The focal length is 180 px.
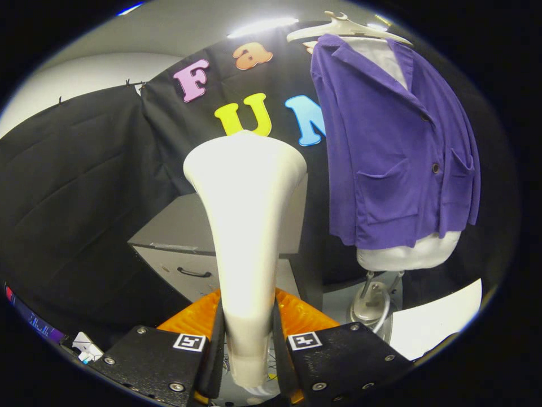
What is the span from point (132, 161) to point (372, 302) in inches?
64.92

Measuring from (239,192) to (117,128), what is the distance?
1.201 metres

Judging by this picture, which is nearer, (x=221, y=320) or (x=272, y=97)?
(x=221, y=320)

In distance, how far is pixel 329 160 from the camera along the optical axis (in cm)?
44.0

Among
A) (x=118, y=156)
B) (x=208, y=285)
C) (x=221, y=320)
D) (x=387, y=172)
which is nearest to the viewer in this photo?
(x=221, y=320)

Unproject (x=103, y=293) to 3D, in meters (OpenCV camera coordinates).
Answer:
(-0.892, 0.564, 0.561)

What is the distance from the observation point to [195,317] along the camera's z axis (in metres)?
0.081

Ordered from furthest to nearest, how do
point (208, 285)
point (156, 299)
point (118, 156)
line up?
point (156, 299)
point (118, 156)
point (208, 285)

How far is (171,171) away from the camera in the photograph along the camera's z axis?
42.14 inches

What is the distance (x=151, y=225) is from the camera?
1.656 feet

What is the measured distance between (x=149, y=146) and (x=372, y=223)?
4.099 ft

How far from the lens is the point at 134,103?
80.9 cm

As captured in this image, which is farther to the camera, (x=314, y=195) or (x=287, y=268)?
(x=314, y=195)

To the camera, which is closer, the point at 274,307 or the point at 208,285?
the point at 274,307

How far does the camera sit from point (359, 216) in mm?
416

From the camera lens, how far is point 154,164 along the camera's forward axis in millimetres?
984

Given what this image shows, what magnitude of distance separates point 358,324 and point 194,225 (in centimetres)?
43.9

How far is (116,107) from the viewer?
69.6cm

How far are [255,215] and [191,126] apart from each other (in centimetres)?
109.3

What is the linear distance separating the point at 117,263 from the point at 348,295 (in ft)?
4.539

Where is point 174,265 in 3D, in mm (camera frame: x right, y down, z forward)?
(-248, 187, 407)

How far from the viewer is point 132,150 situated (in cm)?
84.8

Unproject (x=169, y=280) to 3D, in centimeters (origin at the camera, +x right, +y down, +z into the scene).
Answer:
(-31.6, 28.3, 47.6)
